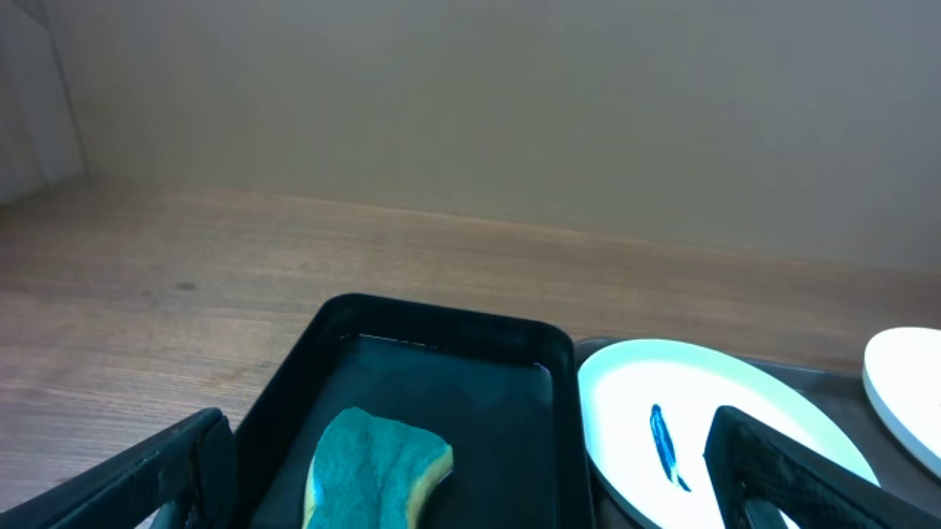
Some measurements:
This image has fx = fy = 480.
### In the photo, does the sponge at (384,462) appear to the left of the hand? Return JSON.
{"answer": true}

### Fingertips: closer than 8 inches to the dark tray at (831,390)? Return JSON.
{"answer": false}

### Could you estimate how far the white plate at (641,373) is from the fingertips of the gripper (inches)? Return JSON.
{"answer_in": 12.2}

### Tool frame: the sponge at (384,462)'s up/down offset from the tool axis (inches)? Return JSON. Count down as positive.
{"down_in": 5.1}

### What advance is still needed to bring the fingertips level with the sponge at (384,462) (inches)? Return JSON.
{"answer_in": 4.3}

